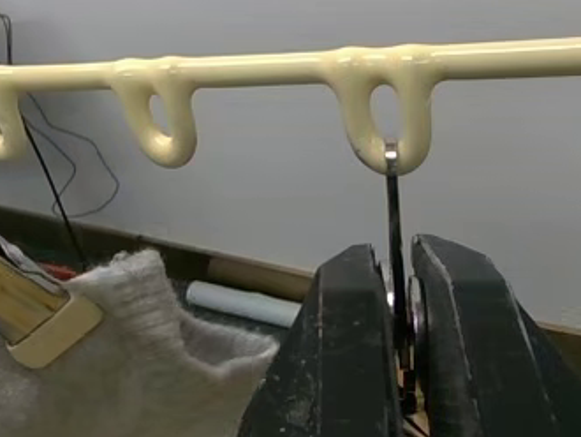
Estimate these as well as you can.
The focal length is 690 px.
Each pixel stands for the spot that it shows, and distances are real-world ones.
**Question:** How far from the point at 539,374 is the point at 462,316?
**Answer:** 1.1 centimeters

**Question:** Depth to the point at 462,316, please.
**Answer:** 7.6 centimeters

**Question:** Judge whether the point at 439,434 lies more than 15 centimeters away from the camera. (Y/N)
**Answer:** N

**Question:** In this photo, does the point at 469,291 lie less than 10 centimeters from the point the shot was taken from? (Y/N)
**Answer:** Y

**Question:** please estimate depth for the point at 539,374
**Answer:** 6.8 centimeters

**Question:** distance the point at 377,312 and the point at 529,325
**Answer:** 1.7 centimeters

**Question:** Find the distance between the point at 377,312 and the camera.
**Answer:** 7.8 centimeters

